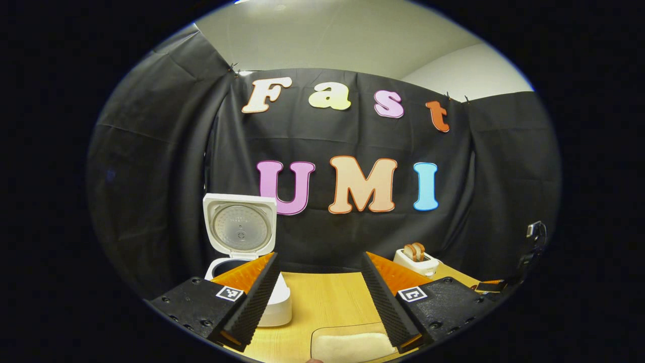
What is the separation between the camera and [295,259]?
0.746 metres

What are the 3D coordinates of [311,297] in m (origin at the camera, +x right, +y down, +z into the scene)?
(-0.038, 0.471, 0.456)

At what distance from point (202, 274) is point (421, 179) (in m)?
1.290

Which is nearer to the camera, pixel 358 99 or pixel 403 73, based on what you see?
pixel 358 99

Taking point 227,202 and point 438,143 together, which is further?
point 438,143

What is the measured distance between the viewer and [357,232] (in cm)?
73.7

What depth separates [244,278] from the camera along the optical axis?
0.091 m

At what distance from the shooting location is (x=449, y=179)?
703mm

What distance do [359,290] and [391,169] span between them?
0.622m

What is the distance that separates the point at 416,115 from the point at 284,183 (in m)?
0.842

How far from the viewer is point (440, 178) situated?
2.342 feet

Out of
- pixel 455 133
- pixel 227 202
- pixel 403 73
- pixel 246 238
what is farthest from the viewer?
pixel 403 73

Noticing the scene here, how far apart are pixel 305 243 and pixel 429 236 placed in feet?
2.155

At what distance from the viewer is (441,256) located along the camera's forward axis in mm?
649

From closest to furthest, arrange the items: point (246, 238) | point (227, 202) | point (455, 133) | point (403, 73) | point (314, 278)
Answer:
1. point (227, 202)
2. point (246, 238)
3. point (314, 278)
4. point (455, 133)
5. point (403, 73)

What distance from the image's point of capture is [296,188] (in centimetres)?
74.6

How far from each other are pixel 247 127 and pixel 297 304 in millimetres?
958

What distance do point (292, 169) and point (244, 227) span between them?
389mm

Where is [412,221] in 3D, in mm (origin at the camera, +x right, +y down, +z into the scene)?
(465, 214, 716)

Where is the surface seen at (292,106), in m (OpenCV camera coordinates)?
(-0.160, -0.472, 0.761)

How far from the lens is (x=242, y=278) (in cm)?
9.1

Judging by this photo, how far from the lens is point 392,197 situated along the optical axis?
72.4cm

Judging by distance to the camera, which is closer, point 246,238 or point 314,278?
point 246,238
